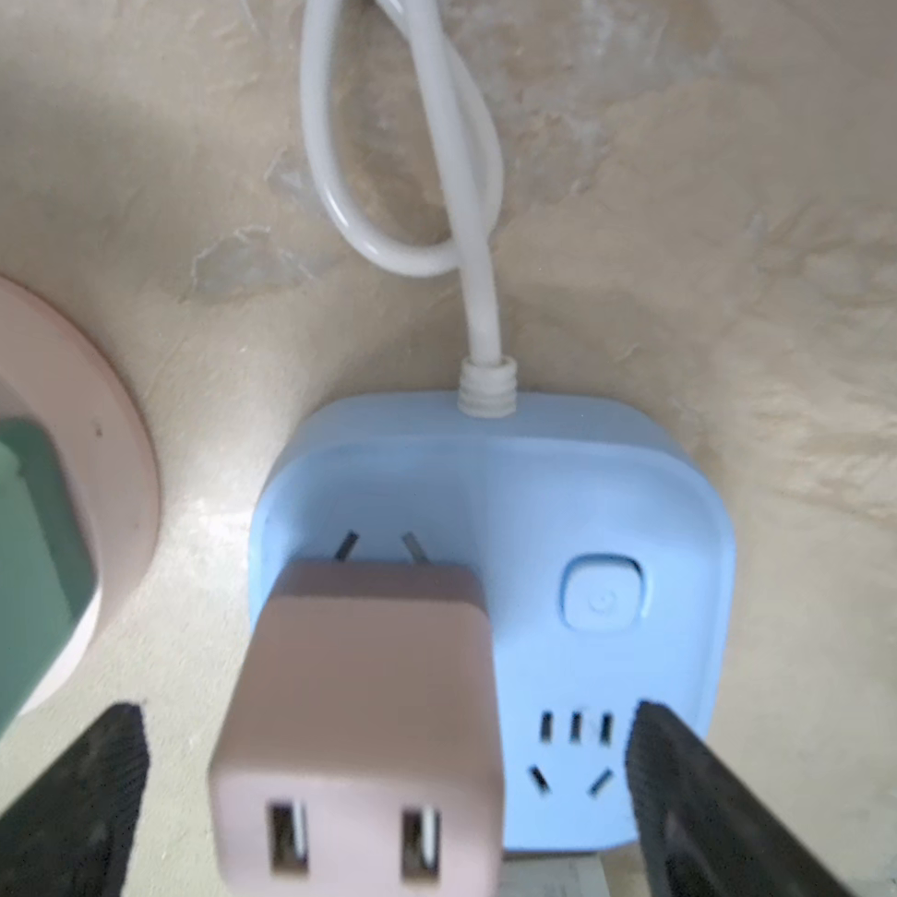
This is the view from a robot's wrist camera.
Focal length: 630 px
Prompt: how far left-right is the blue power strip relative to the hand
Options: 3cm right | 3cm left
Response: 3cm right

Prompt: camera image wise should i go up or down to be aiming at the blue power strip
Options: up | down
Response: up

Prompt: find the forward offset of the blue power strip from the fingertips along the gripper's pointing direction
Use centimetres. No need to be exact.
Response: 4cm

